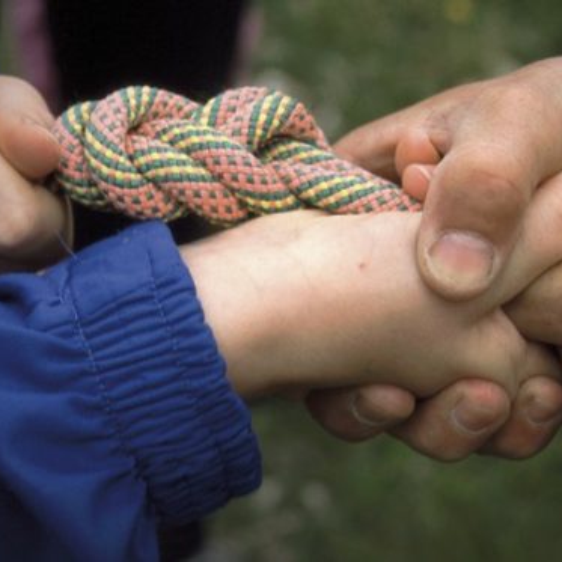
Could you work out the distance between the braided rope seen at (208, 158) and the ribbed cuff seen at (163, 375)? Use millimetres. Just the number.
Answer:
78
Could you work out the distance between pixel (333, 187) and pixel (350, 383)? Use millimetres. Just the number.
Answer:
69
Could you work out the distance between pixel (342, 196) and pixel (134, 392)? Use millimetres. Just the number.
Answer:
108
Please tell me the depth of the ribbed cuff seen at (163, 375) as seen from the camera. Use millimetres. Just the number.
Answer:
519
How far does the camera sit from the braided rope seen at (208, 158)? Use millimetres. Just the number.
Answer:
552
